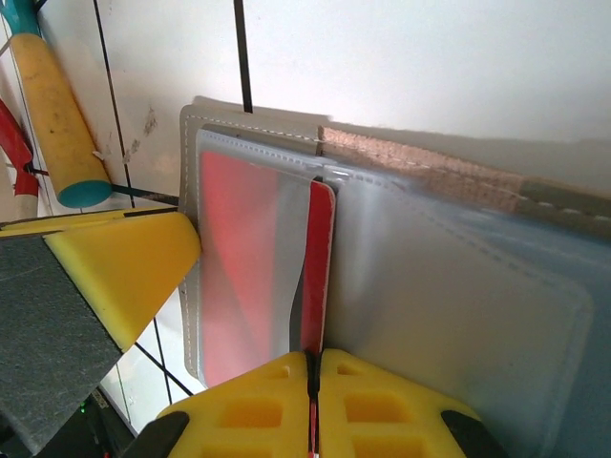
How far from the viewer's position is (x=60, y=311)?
0.09 metres

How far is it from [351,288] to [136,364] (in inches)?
8.50

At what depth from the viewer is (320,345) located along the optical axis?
0.09m

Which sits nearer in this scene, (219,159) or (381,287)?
(381,287)

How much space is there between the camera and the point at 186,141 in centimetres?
12.7

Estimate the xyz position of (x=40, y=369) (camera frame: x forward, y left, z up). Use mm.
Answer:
(93, 66, -34)

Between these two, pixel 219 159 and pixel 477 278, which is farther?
pixel 219 159

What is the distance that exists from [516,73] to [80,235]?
0.10 meters

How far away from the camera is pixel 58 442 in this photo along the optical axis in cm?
32.1

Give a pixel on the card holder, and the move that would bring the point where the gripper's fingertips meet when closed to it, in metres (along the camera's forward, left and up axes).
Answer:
(449,287), offset (-0.026, -0.024, 0.025)

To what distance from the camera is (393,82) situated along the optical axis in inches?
2.74

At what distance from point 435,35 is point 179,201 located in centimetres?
10.7

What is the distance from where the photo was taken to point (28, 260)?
8.9cm

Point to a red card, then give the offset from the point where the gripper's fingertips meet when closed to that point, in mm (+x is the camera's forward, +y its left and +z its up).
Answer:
[320, 259], offset (-5, -1, 28)

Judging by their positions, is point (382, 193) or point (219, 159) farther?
point (219, 159)

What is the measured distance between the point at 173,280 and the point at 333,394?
6.3cm

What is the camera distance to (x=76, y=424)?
1.097 ft

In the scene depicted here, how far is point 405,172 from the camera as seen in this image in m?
0.07

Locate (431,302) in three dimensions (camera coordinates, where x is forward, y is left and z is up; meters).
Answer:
(0.071, -0.024, -0.013)
